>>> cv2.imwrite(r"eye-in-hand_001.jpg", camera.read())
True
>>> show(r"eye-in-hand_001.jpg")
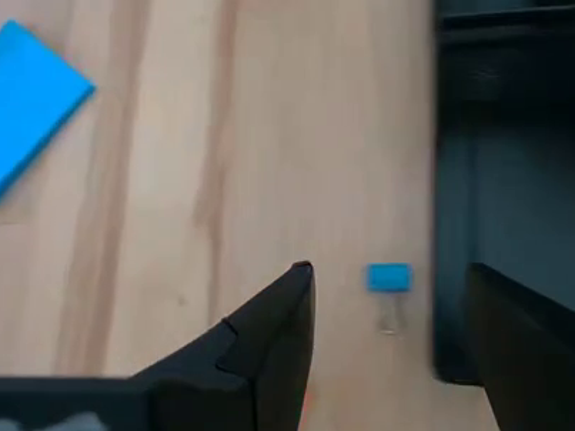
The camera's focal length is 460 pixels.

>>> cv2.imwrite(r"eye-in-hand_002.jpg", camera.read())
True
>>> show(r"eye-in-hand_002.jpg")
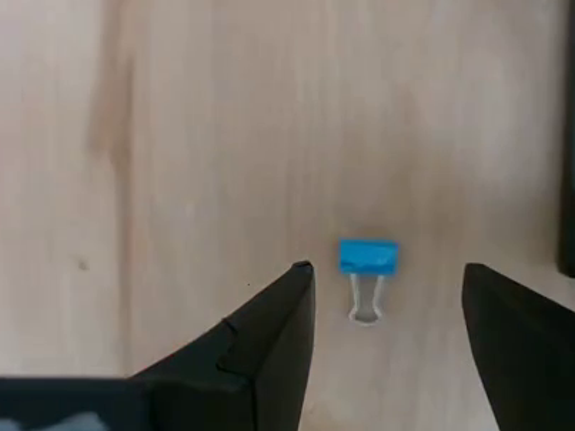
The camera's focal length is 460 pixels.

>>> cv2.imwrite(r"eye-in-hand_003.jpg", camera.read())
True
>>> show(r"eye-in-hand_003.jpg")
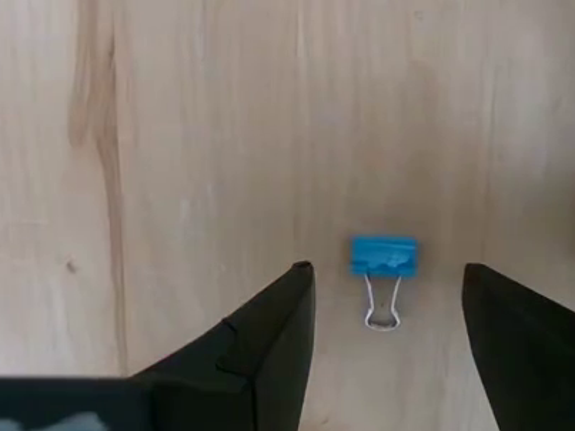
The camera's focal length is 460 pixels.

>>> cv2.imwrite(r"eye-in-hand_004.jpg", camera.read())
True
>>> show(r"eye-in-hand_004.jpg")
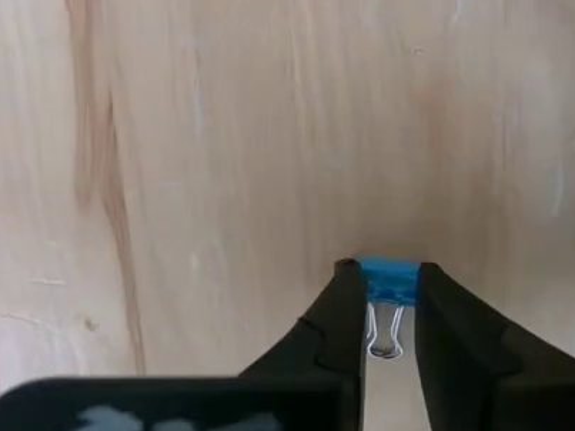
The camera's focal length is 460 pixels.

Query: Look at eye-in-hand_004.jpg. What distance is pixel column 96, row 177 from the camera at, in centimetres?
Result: 11.7
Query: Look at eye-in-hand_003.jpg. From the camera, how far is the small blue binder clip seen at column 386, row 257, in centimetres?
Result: 11.2
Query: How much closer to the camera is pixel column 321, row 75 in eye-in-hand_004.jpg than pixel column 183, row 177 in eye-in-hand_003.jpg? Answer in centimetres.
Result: 2.5
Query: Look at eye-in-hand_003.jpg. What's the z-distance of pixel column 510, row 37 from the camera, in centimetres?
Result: 9.9
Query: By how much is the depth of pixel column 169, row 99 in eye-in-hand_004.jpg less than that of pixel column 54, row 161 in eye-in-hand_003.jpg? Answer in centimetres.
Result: 2.2
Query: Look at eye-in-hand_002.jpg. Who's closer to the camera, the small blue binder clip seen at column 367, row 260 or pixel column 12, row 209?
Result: small blue binder clip seen at column 367, row 260
